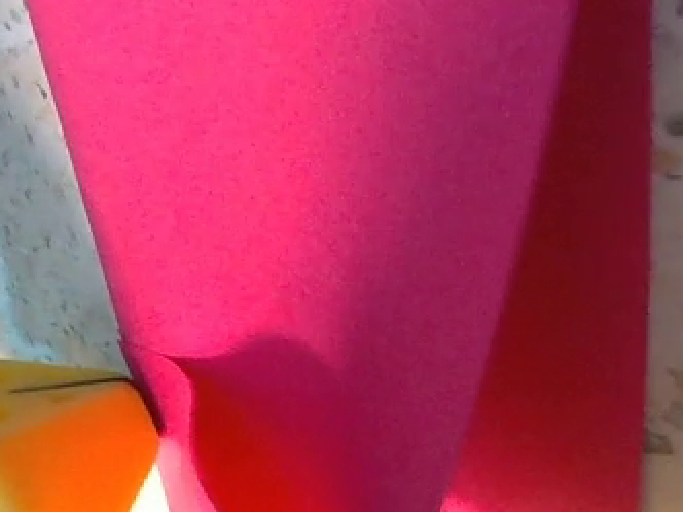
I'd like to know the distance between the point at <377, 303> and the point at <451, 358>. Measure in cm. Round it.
1 centimetre
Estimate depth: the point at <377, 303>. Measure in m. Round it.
0.10 metres
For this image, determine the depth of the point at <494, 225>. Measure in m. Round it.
0.08 metres
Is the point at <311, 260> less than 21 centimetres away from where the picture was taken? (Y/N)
Y
